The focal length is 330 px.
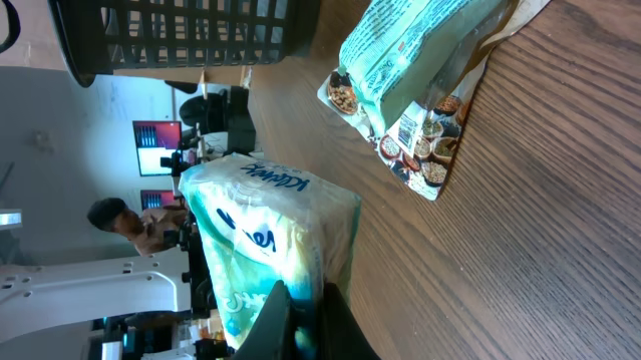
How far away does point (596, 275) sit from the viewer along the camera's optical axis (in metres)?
0.147

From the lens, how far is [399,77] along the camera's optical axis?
178mm

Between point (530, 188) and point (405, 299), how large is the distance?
0.146 metres

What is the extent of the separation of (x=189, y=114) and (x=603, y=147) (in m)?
4.414

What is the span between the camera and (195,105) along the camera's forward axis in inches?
164.09

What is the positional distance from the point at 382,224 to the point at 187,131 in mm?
3160

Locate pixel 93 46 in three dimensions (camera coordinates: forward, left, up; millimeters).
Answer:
(339, 241, 142)

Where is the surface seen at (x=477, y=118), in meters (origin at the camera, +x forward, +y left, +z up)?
(0.204, -0.099, 0.038)

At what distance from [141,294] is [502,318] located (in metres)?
0.370

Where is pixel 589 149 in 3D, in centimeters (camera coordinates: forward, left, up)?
(14.8, -12.2, 1.4)

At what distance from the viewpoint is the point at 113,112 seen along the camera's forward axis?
399.3 cm

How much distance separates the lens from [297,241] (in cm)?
7.9

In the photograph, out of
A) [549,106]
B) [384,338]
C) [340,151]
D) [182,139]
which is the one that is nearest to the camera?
[549,106]

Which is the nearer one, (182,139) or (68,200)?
(182,139)

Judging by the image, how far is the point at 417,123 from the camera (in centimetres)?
21.5

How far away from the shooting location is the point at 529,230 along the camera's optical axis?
17.5 centimetres

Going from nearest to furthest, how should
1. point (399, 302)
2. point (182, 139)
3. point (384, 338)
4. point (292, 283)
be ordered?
point (292, 283), point (399, 302), point (384, 338), point (182, 139)

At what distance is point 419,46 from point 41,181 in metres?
4.905

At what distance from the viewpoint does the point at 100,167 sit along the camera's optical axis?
3997mm

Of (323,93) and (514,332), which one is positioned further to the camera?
(323,93)

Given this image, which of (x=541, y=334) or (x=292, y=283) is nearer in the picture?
(x=292, y=283)

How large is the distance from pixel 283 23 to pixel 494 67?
0.979ft

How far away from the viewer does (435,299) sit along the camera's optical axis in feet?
0.796
